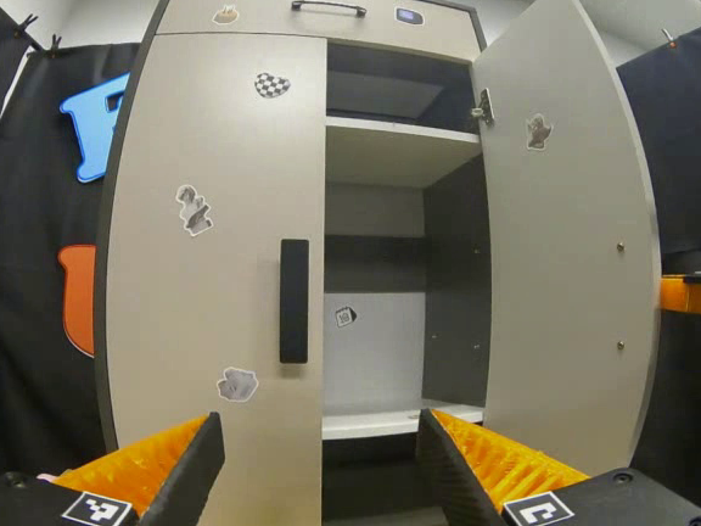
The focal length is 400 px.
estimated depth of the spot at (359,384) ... 720 millimeters
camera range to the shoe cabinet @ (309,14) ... 448 millimeters
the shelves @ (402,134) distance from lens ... 459 millimeters
